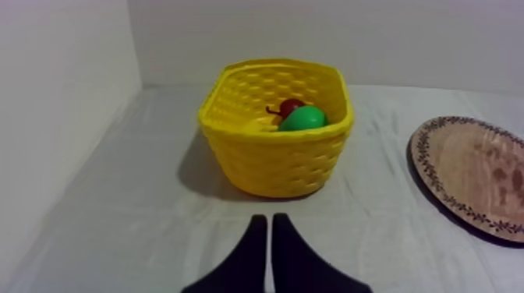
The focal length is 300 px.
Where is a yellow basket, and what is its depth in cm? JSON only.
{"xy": [277, 164], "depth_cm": 33.7}
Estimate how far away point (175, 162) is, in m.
0.46
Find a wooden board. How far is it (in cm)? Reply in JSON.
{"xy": [466, 153], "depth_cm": 43.1}
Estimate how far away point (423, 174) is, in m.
0.39
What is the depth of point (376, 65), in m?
0.65
